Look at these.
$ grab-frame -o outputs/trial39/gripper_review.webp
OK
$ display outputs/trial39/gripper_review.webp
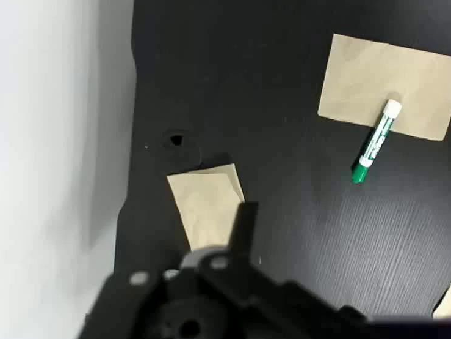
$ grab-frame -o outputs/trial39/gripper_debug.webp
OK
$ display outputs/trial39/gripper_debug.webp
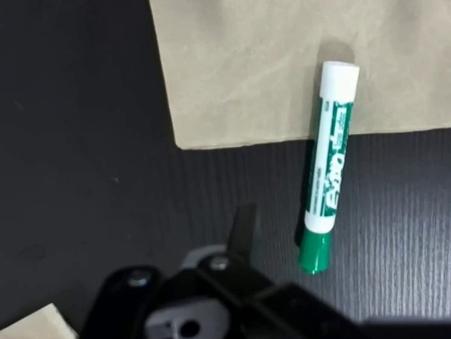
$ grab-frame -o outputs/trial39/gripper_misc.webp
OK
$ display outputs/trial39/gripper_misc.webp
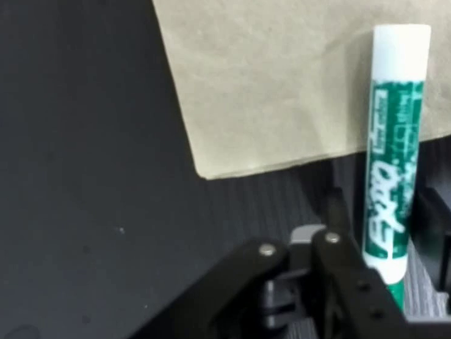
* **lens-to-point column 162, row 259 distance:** 192 mm
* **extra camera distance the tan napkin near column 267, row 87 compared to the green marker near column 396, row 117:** 26 mm
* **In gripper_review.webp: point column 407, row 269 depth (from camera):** 623 mm
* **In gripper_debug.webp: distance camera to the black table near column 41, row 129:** 268 mm
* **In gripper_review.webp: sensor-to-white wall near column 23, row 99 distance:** 593 mm
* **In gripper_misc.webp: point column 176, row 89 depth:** 169 mm
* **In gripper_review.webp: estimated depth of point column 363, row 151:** 575 mm
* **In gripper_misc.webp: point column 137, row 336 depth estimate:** 93 mm
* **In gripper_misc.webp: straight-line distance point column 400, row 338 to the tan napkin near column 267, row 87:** 105 mm
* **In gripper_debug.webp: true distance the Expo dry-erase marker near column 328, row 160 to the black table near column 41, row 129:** 160 mm
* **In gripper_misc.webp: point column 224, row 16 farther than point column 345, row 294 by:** 67 mm
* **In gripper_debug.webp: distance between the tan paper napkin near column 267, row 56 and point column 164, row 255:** 134 mm
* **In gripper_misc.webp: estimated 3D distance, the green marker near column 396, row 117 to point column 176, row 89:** 80 mm
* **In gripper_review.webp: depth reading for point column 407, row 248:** 610 mm
